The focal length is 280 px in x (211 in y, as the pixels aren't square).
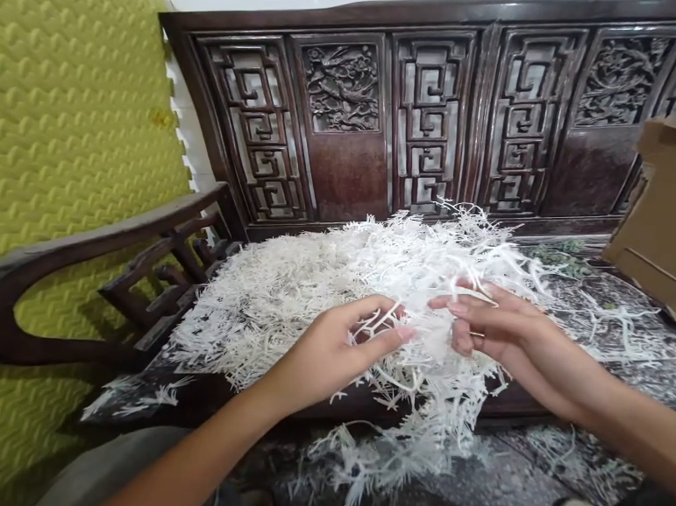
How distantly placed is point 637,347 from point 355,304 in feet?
1.631

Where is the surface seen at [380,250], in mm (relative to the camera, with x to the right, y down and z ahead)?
(93, -7, 578)

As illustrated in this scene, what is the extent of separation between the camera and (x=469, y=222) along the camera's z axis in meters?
0.633

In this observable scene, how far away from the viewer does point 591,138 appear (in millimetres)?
525

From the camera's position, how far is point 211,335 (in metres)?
0.511

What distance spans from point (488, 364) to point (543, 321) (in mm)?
127

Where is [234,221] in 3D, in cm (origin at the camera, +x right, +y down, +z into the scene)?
(-26.5, -11.1, 75.3)

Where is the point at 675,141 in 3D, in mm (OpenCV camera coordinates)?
(544, -237, 357)

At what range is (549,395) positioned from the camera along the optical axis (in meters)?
0.190

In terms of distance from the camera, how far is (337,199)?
2.248 ft

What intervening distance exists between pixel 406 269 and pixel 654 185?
0.509m

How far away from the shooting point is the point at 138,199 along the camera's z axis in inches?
22.82

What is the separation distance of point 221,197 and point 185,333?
388 mm

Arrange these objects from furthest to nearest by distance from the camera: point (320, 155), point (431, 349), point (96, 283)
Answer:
point (320, 155) > point (96, 283) > point (431, 349)

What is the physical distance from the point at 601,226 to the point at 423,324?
79.1cm

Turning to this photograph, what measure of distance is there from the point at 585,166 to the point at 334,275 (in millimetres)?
681

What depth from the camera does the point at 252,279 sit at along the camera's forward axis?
62.0 centimetres

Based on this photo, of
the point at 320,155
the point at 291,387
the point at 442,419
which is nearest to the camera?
the point at 291,387

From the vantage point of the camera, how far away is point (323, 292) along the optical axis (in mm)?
536

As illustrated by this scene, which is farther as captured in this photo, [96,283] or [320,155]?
[320,155]

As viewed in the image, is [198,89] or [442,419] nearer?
[442,419]

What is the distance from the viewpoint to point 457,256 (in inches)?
21.78
